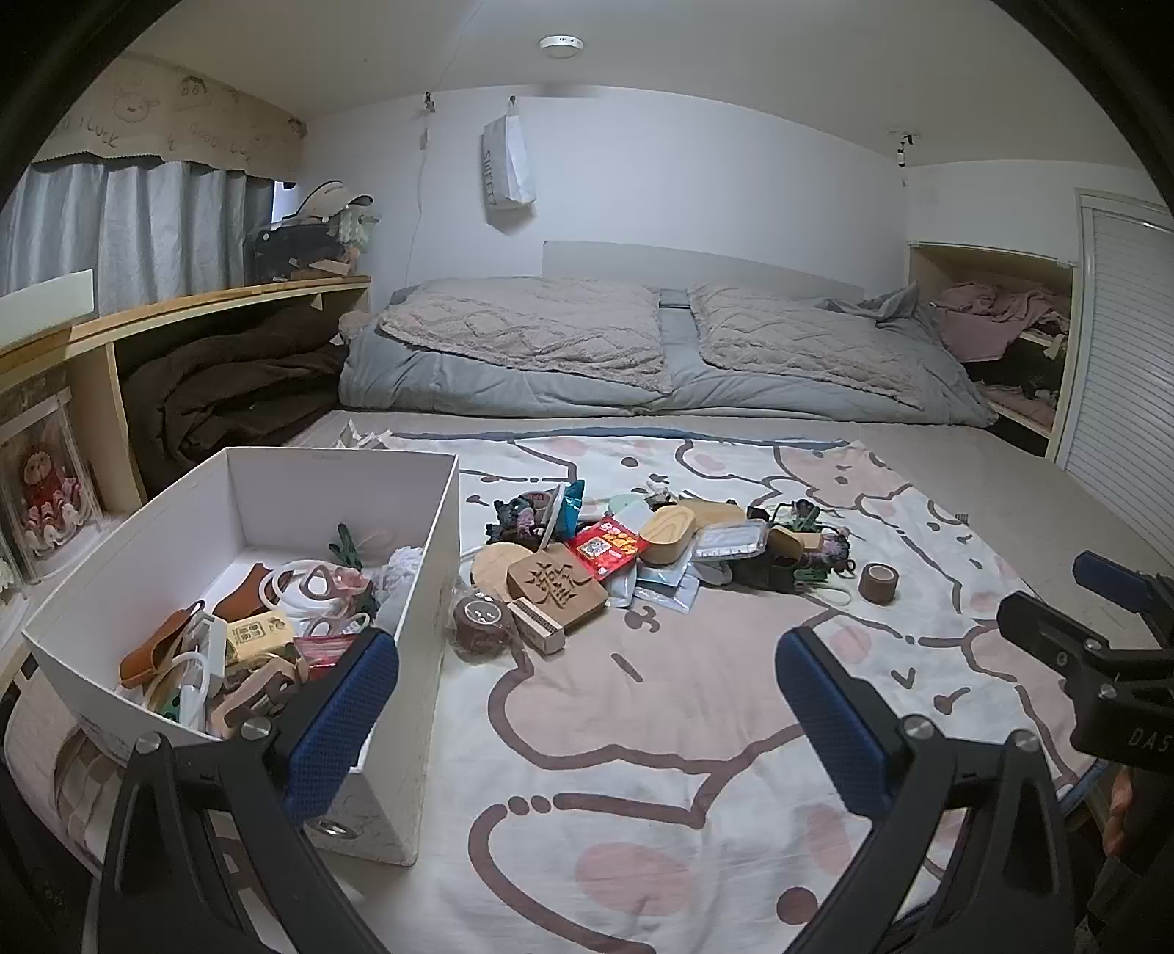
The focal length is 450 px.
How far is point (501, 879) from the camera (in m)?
0.170
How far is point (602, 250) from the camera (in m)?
1.218
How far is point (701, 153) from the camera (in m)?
1.067
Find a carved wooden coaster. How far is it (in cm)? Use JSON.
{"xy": [548, 577], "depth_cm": 39.1}
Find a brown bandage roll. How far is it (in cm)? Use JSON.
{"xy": [878, 577], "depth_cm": 38.4}
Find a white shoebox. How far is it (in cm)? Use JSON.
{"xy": [250, 505], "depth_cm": 38.0}
